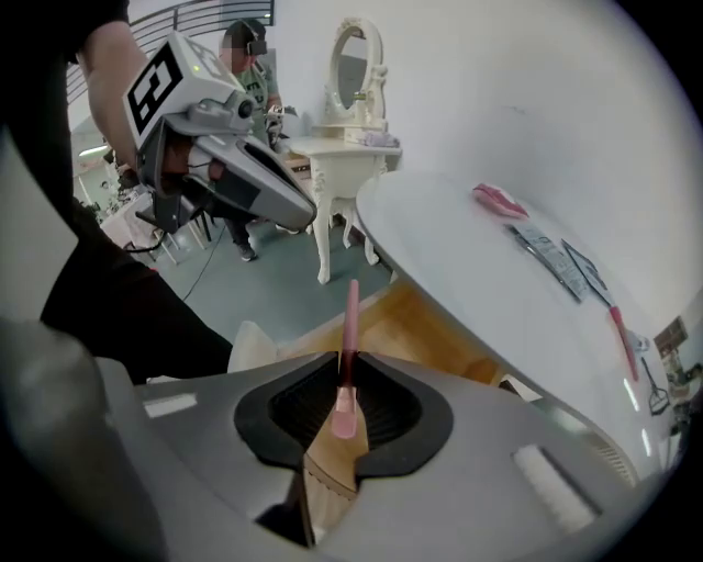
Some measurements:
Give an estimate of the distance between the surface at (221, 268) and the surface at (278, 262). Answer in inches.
21.6 in.
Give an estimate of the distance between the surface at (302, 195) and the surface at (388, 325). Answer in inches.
11.2 in.
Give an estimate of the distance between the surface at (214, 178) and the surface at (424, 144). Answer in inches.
32.1 in.
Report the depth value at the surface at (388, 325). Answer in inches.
12.9 in.
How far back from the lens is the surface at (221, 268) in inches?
48.4 in.
